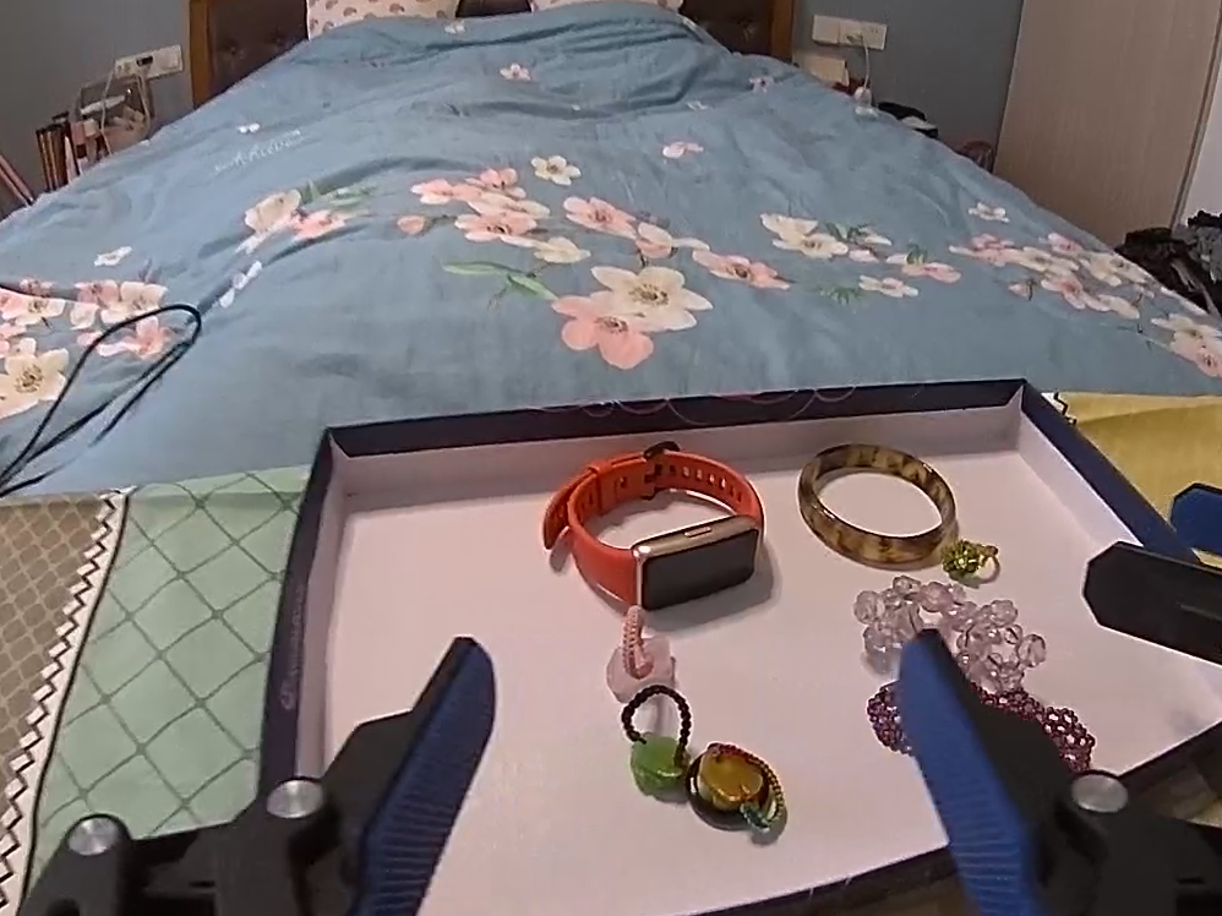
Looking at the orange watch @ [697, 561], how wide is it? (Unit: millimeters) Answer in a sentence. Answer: The width across the orange watch @ [697, 561] works out to 68 millimeters.
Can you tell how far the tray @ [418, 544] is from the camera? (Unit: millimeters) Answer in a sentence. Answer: Along the camera's viewing axis, the tray @ [418, 544] is 250 millimeters out.
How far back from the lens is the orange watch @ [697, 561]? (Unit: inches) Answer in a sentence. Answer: The camera is separated from the orange watch @ [697, 561] by 9.2 inches.
